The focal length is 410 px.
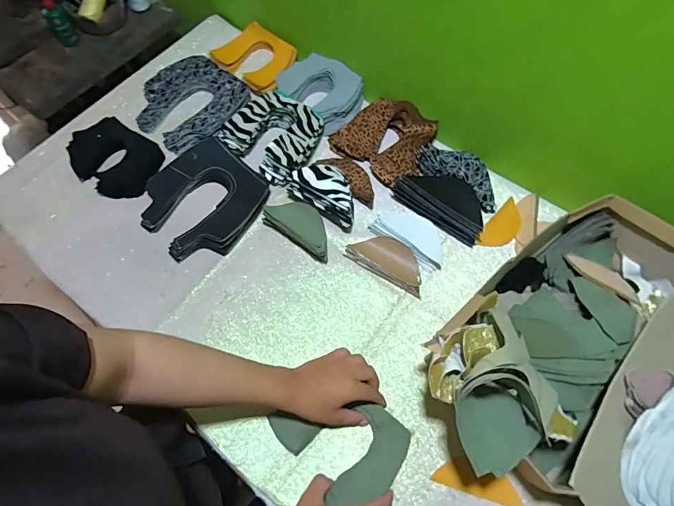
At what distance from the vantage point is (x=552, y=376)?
544mm

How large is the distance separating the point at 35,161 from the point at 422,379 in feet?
2.414

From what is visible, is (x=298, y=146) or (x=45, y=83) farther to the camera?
(x=45, y=83)

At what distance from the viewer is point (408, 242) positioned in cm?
63.8

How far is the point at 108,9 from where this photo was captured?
2.587ft

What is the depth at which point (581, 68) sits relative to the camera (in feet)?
1.738

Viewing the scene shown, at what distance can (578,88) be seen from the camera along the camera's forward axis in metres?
0.544

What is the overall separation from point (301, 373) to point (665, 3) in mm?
566

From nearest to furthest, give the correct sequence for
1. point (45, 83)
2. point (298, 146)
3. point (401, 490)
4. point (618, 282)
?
point (401, 490) → point (618, 282) → point (298, 146) → point (45, 83)

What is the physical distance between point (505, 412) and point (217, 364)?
306mm

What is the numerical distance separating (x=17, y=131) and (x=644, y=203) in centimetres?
178.8

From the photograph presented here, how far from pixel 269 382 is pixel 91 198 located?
0.463m

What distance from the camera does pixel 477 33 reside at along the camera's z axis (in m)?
0.574

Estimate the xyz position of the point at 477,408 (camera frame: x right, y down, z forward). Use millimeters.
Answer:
(144, 160, 447)

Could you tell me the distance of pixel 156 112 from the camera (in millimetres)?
727

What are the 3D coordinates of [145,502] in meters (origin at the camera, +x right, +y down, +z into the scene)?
(-0.116, 0.149, 0.242)

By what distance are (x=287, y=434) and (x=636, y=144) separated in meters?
0.566

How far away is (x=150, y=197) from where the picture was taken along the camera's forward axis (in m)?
0.663

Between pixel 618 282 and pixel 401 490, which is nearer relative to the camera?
pixel 401 490

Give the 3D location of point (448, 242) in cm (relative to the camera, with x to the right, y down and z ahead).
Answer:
(17.3, -1.9, 65.8)

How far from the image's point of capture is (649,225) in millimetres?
557

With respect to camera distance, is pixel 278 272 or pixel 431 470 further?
pixel 278 272

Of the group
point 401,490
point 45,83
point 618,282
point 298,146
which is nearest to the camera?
point 401,490
